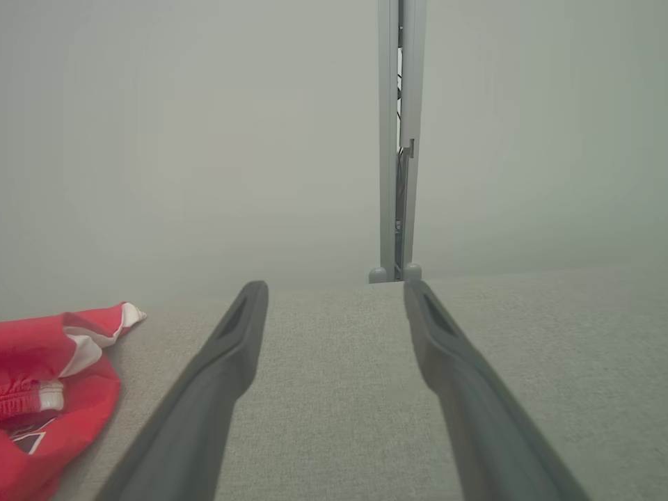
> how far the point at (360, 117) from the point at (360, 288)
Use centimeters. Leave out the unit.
33.0
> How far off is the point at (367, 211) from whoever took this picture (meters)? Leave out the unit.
0.686
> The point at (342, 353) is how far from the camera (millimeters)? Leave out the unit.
321
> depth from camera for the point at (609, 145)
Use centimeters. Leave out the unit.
62.7
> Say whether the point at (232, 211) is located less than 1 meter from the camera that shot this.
yes
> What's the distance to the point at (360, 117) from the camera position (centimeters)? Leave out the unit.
61.2
